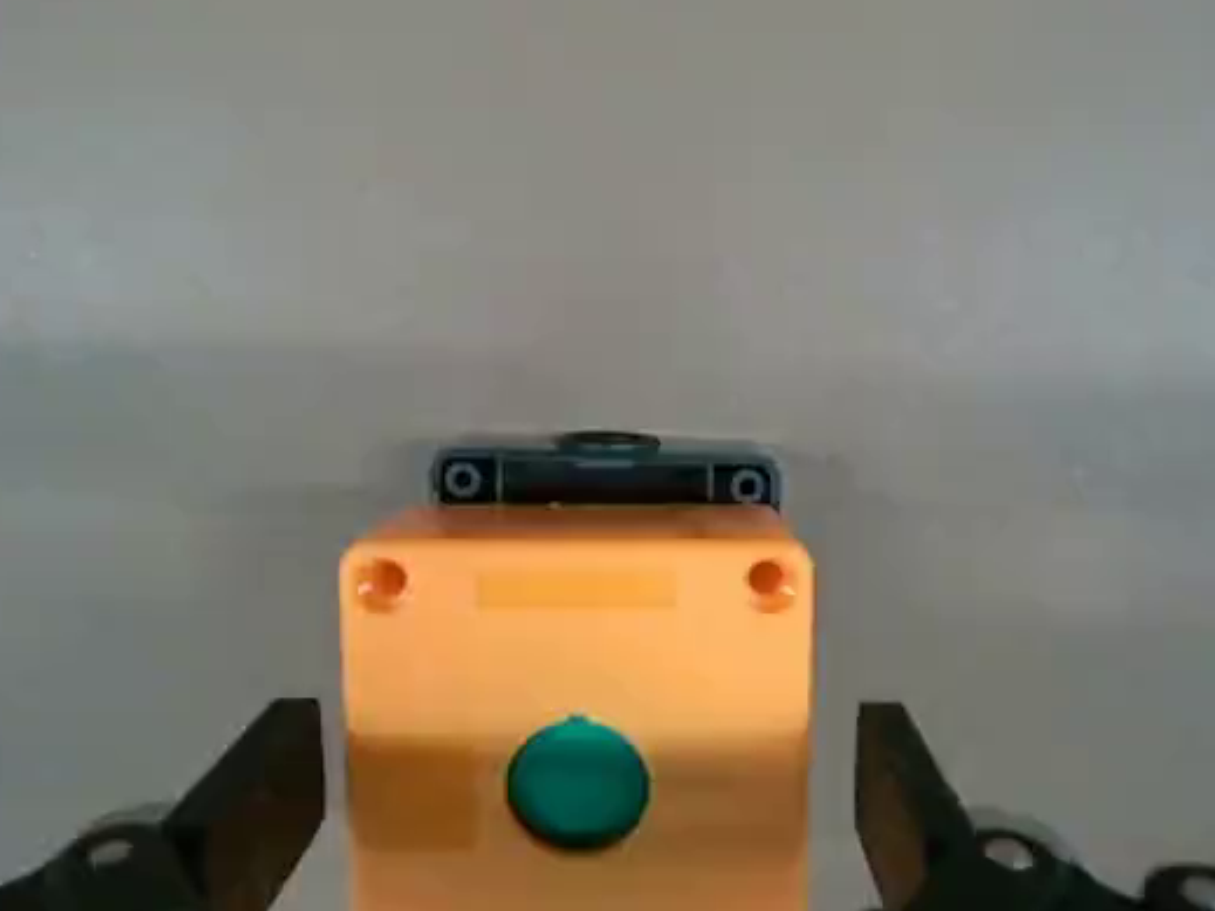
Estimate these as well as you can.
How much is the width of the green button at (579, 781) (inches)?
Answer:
The width of the green button at (579, 781) is 0.8 in.
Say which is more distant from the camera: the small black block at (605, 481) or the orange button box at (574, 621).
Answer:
Ranking the small black block at (605, 481) and the orange button box at (574, 621) by depth, the farther comes out as the small black block.
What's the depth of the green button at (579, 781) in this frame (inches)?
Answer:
The camera is separated from the green button at (579, 781) by 5.2 in.
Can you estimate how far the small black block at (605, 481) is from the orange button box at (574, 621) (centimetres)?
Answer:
In the real scene, the orange button box at (574, 621) and the small black block at (605, 481) are separated by 5.2 cm, point to point.
